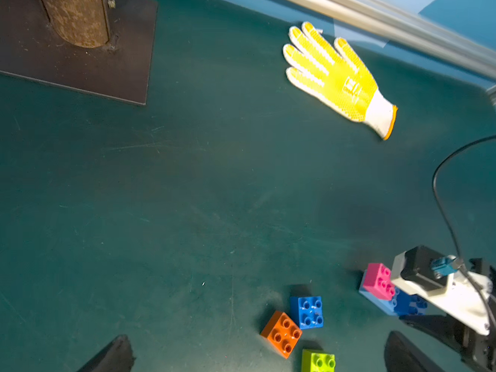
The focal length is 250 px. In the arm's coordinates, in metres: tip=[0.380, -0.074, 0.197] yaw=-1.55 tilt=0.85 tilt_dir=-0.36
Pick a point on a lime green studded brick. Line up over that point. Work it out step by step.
Lime green studded brick: pixel (319, 363)
Where the gripper would land: (187, 293)
Error right in the image ≈ 0.145 m
Error up in the image ≈ -0.069 m
Image right, in the arm's axes = (cos(yaw), sin(yaw)) = (cos(-1.55), sin(-1.55)) = (0.021, -1.000)
Image up, in the arm's axes = (-sin(yaw), cos(yaw)) = (1.000, 0.021)
Move = error right · image right + error up · image up = 0.145 · (0.021, -1.000) + (-0.069) · (1.000, 0.021) = (-0.066, -0.146) m
New position = tip + move = (0.380, -0.074) + (-0.066, -0.146) = (0.314, -0.220) m
Length of the move = √((-0.066)² + (-0.146)²) = 0.160 m
Lined up to begin with (within 0.02 m)? 0.160 ≥ 0.02, so no
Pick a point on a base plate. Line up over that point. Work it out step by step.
Base plate: pixel (23, 51)
Where the gripper would land: (187, 293)
Error right in the image ≈ -0.178 m
Error up in the image ≈ 0.217 m
Image right, in the arm's axes = (cos(yaw), sin(yaw)) = (cos(-1.55), sin(-1.55)) = (0.021, -1.000)
Image up, in the arm's axes = (-sin(yaw), cos(yaw)) = (1.000, 0.021)
Move = error right · image right + error up · image up = -0.178 · (0.021, -1.000) + 0.217 · (1.000, 0.021) = (0.213, 0.183) m
New position = tip + move = (0.380, -0.074) + (0.213, 0.183) = (0.593, 0.109) m
Length of the move = √(0.213² + 0.183²) = 0.281 m
Lined up to begin with (within 0.02 m)? 0.281 ≥ 0.02, so no
